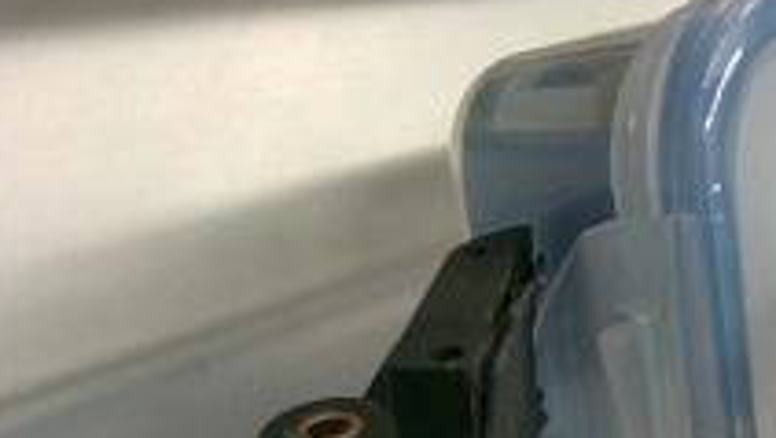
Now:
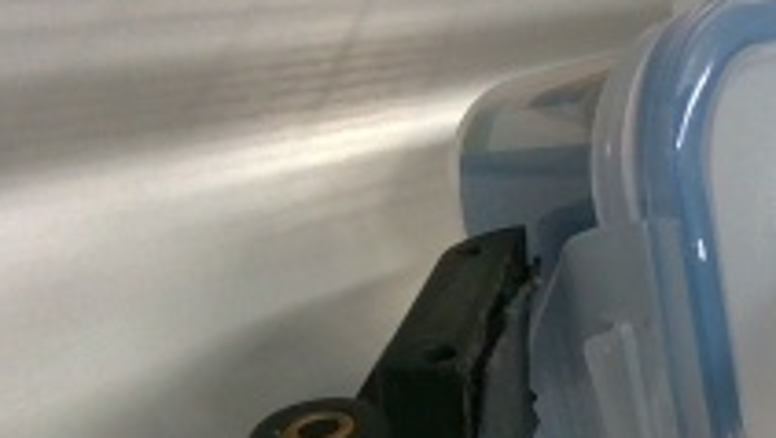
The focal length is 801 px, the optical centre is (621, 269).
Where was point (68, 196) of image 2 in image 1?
out of view
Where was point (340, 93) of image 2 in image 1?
[175, 6]
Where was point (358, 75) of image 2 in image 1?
out of view
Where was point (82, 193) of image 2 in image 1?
out of view
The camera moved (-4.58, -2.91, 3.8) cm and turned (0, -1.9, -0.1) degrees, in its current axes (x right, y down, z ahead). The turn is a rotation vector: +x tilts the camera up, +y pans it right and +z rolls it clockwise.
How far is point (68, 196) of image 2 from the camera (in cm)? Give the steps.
Match in image 1: out of view, so can't triangulate
Estimated depth ≈ 12.1 cm
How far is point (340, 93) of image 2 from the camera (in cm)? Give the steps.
Match in image 1: (175, 6)
Lens distortion: small
Corrected for the turn = (175, 6) rotated by (0, 1.9, 0.1) degrees = (210, 10)
Shift in x = 210 - 340 = -130 px
Pixels from centre = 210 - 621 = -411 px
Depth = (focal length · move right - pixels from centre · move ahead) / shift = (801 · (-4.58) - (-411) · 3.8) / (-130) = (-3668.58 - (-1561.8)) / (-130) = -2106.78 / (-130) = 16.2 cm
